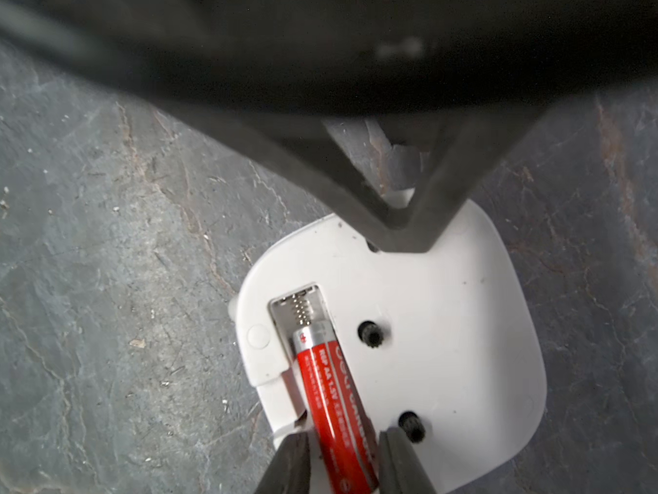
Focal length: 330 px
1. In the wrist view, how should the gripper be shifted to sit in line with the small white cover plate at pixel (x=456, y=365)? No need to be exact. Use a full sentence.
The horizontal and vertical correction to target the small white cover plate at pixel (x=456, y=365) is 0.04 metres to the right and 0.01 metres up.
2. remaining end effector advance to the small white cover plate at pixel (x=456, y=365)? No need to be exact. Use a full sentence.
Depth-wise, along the approach, the small white cover plate at pixel (x=456, y=365) lies in front of the fingers by 0.02 metres.
3. offset fingertips→the battery, gripper frame, all three axes
No need to be exact. Use a full sentence.
The fingertips will meet the battery after a gripper-frame move of 0.00 metres to the left, 0.01 metres up and 0.01 metres forward.
